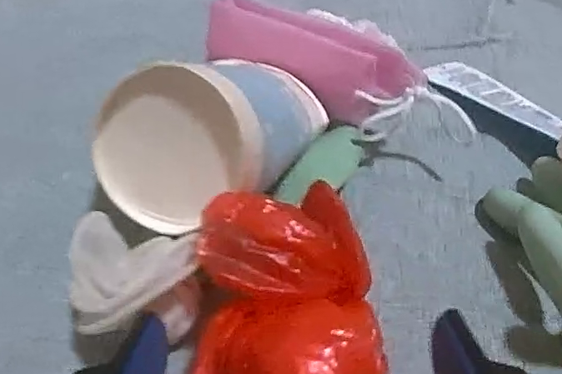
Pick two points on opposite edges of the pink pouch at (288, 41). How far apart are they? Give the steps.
Actual size ≈ 9.0 cm
Opposite edges: (212, 5), (412, 101)
Size in the image = √((412 - 212)² + (101 - 5)²) = 222 px
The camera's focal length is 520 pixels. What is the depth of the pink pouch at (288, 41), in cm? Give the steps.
Depth = focal length · actual size / size in the image = 520 · 9.0 / 222 = 21.1 cm
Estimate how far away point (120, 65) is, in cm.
27.2
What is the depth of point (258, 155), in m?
0.147
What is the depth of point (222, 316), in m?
0.127
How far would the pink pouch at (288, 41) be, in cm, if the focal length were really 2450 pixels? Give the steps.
Depth = focal length · actual size / size in the image = 2450 · 9.0 / 222 = 99.3 cm
